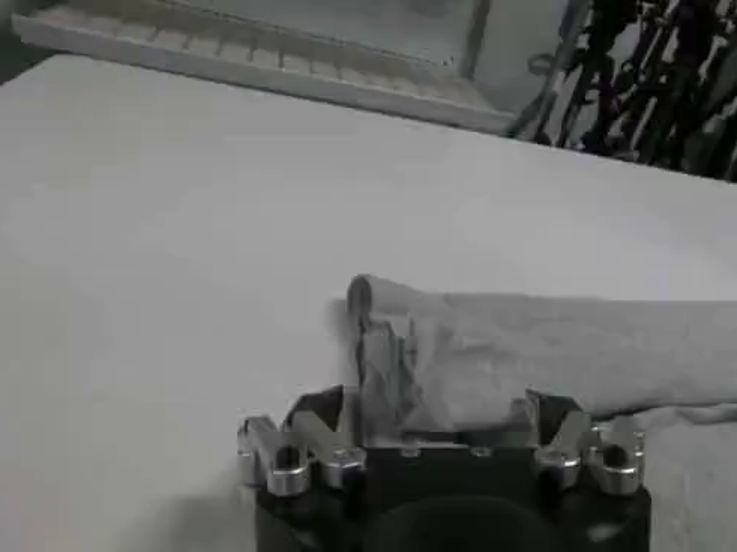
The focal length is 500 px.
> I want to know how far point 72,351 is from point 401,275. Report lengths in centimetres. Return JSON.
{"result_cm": 18.8}
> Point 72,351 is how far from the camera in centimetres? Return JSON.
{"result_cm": 22.5}
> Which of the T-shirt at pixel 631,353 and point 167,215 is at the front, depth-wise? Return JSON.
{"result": "T-shirt at pixel 631,353"}
